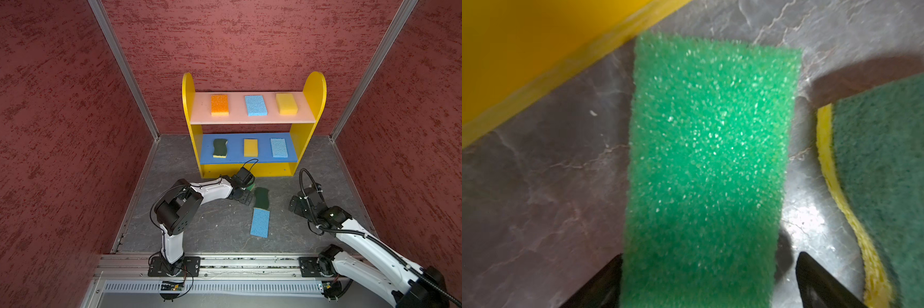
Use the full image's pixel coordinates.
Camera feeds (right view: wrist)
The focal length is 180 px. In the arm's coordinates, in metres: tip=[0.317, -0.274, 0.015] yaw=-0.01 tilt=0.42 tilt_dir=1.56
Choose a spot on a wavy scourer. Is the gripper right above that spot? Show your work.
Wavy scourer: at (902, 182)
Spot straight below the gripper: (710, 258)
Offset right in the image: about 0.079 m
Offset up in the image: about 0.044 m
Image right, in the arm's axes = (cos(yaw), sin(yaw)) = (cos(-0.01), sin(-0.01)) = (1.000, -0.010)
Image up, in the arm's axes = (-sin(yaw), cos(yaw)) = (0.010, 1.000)
Move = offset right * image right + offset up * image up = 0.079 * (1.000, -0.010) + 0.044 * (0.010, 1.000) = (0.079, 0.043) m
New position = tip + move = (0.317, -0.274) + (0.079, 0.043) = (0.396, -0.231) m
Distance to move = sqrt(0.079^2 + 0.043^2) = 0.090 m
Lined up (within 0.02 m)? 0.090 >= 0.02, so no
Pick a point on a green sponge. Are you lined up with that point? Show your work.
Green sponge: at (707, 167)
Spot straight below the gripper: (710, 258)
Offset right in the image: about -0.001 m
Offset up in the image: about 0.049 m
Image right, in the arm's axes = (cos(yaw), sin(yaw)) = (cos(-0.01), sin(-0.01)) = (1.000, -0.010)
Image up, in the arm's axes = (-sin(yaw), cos(yaw)) = (0.010, 1.000)
Move = offset right * image right + offset up * image up = -0.001 * (1.000, -0.010) + 0.049 * (0.010, 1.000) = (-0.001, 0.049) m
New position = tip + move = (0.317, -0.274) + (-0.001, 0.049) = (0.316, -0.225) m
Distance to move = sqrt((-0.001)^2 + 0.049^2) = 0.049 m
Lined up (within 0.02 m)? 0.049 >= 0.02, so no
